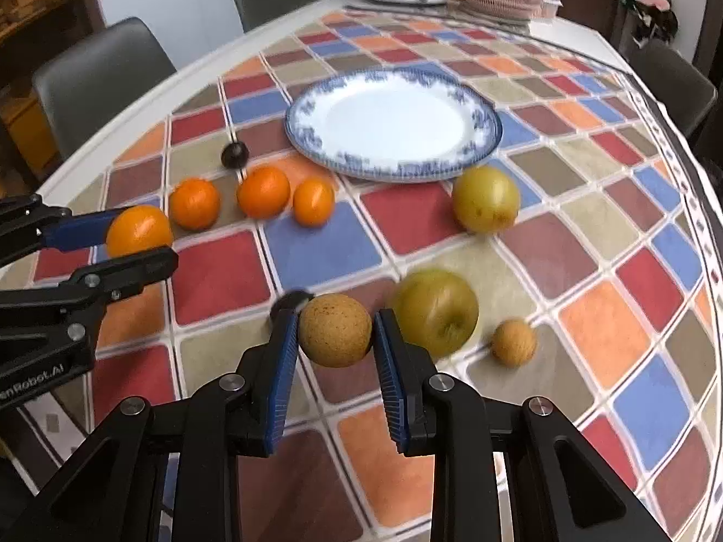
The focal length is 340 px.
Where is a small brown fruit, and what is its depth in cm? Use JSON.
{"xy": [334, 329], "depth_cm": 10.7}
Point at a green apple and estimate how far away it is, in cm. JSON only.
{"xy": [435, 312], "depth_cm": 14.9}
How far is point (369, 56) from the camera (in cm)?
46.2
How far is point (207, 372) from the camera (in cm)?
17.5
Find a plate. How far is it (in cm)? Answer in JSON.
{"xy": [487, 126], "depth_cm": 29.9}
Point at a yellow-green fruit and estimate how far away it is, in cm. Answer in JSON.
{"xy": [485, 198], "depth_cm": 19.8}
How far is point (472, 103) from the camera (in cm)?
33.2
